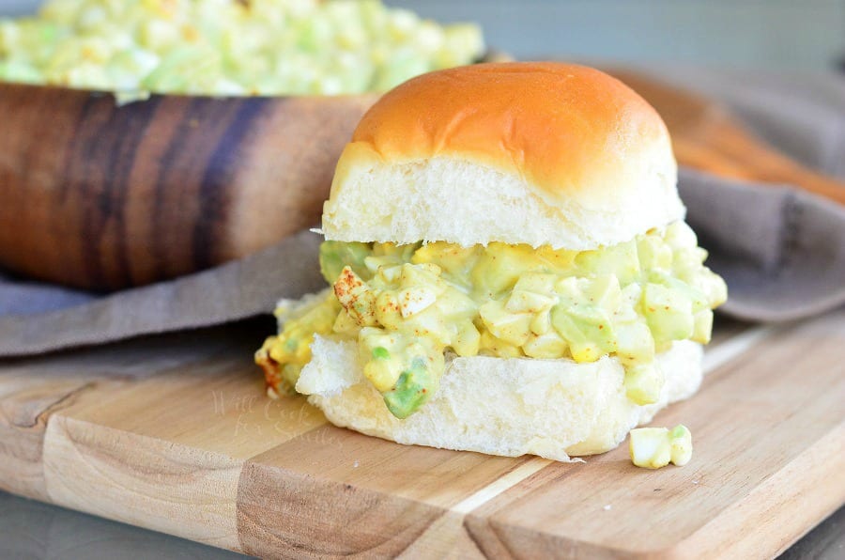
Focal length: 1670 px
The egg salad sandwich is roughly 7 centimetres across.
The maximum extent of the bottom bun seen at (499, 401) is roughly 7 centimetres.
The maximum extent of the top bun seen at (506, 161) is roughly 6 centimetres.
